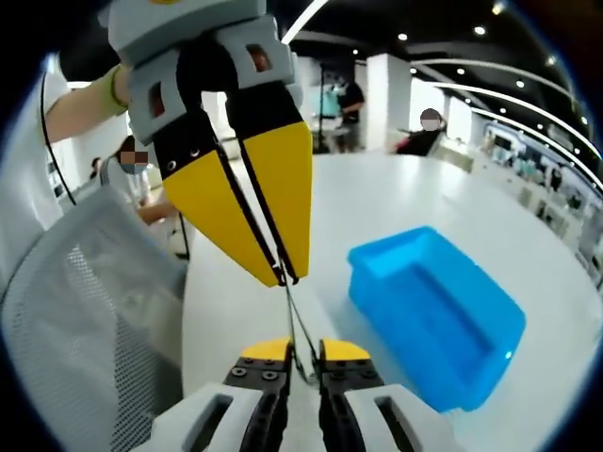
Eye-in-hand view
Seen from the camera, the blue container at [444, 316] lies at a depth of 0.162 metres.
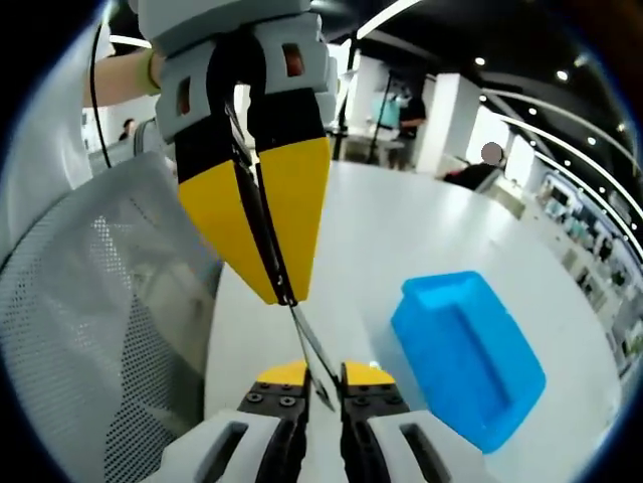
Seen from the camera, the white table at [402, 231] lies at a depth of 0.360 metres.
